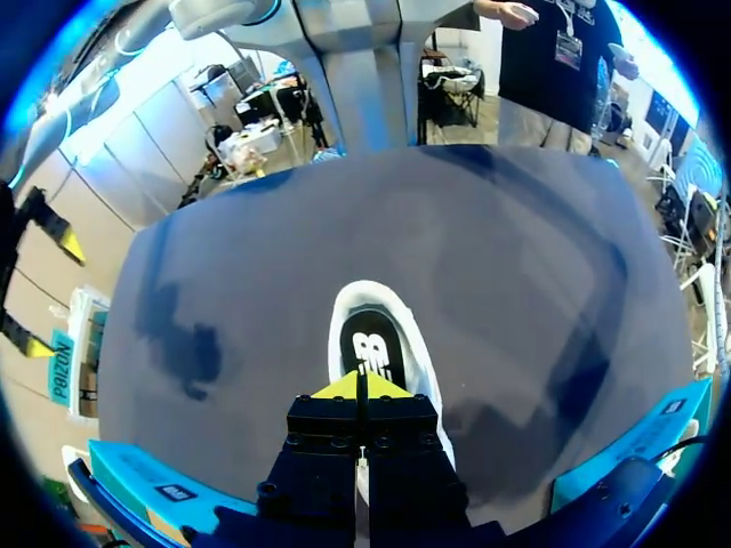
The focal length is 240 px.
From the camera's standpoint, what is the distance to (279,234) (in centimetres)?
40.6

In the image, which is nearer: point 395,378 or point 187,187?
point 395,378

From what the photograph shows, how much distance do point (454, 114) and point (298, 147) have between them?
1.531m

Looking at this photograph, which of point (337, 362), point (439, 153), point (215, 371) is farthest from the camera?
point (439, 153)

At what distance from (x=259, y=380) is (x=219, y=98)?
2.917 m

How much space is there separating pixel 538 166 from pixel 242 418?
73.2 centimetres

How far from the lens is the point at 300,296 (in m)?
0.342

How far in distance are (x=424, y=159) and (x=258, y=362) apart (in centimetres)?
47.1

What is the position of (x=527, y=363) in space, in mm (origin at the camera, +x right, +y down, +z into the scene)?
(209, 107, 243)

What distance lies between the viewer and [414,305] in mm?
307

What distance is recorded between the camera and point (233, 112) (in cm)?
186.2

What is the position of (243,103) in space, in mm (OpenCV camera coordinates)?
(-1201, -1775, 1721)

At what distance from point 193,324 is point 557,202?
72.6cm

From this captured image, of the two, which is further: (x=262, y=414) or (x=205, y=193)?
(x=205, y=193)

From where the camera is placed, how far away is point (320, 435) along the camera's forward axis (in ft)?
0.226

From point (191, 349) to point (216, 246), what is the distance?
0.216 m

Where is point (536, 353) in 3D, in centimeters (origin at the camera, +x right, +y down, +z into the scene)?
(22.5, 9.6, 24.5)

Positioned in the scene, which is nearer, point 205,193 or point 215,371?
point 215,371

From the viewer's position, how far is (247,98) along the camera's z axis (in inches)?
67.63

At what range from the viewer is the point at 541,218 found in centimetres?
33.2

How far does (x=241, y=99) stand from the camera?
1749 mm

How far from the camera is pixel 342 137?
770 mm

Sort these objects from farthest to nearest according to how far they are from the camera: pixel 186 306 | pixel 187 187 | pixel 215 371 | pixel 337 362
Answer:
pixel 187 187
pixel 186 306
pixel 215 371
pixel 337 362
